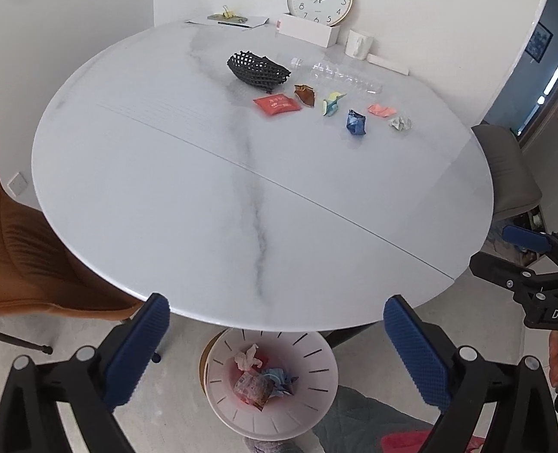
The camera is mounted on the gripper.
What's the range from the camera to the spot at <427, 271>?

13.4 inches

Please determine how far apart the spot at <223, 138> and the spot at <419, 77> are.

32.6 inches

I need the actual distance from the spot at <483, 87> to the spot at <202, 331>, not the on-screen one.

56.0 inches

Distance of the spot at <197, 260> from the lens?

11.8 inches

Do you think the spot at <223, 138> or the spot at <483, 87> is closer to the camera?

the spot at <223, 138>

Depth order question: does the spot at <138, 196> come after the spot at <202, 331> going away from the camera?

no

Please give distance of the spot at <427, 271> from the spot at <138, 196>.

16.8 inches

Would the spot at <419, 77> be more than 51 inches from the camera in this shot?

no

